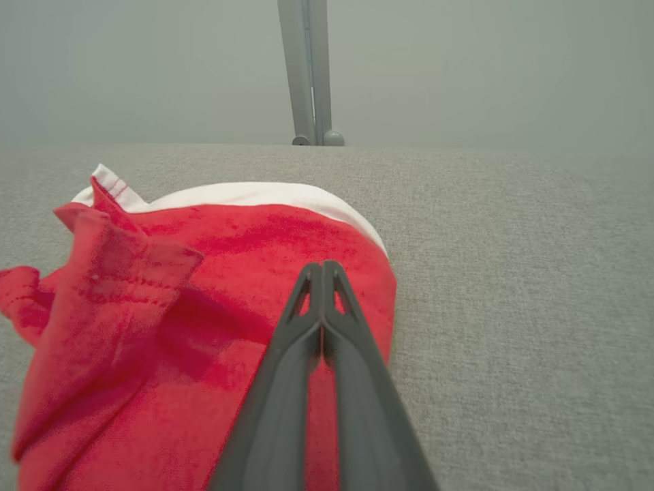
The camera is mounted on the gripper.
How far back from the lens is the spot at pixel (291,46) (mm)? It's 509 mm away.
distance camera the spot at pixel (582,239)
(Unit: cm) Close to 20.8 cm.
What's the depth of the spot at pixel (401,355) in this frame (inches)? I'd say 6.1 in.
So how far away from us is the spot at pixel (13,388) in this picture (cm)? Around 15.0 cm.
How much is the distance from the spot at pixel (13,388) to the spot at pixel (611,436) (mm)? Estimated: 263 mm.
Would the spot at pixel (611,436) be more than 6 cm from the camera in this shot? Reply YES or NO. YES
